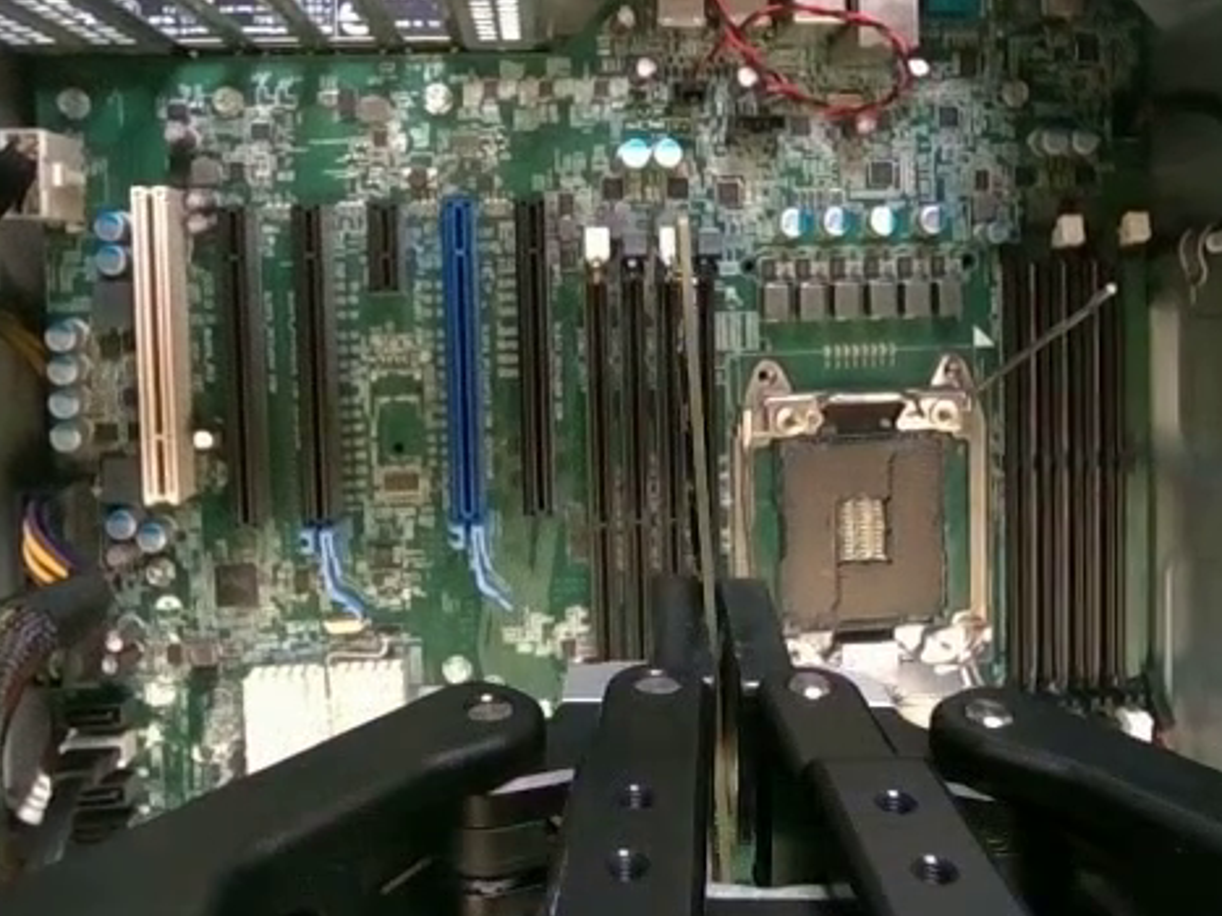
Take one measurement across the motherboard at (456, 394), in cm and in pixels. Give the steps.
Physical size ≈ 32.0 cm
Endpoints: (51, 441), (1137, 317)
Size in the image = √((1137 − 51)² + (441 − 317)²) = 1093 px
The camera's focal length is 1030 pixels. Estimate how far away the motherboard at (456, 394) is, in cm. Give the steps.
Distance = focal length × physical size / size in the image = 1030 × 32.0 / 1093 = 30.2 cm
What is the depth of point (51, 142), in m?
0.268
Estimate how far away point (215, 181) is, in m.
0.290
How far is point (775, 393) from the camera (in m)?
0.306
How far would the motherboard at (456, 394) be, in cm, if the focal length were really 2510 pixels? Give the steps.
Distance = focal length × physical size / size in the image = 2510 × 32.0 / 1093 = 73.5 cm
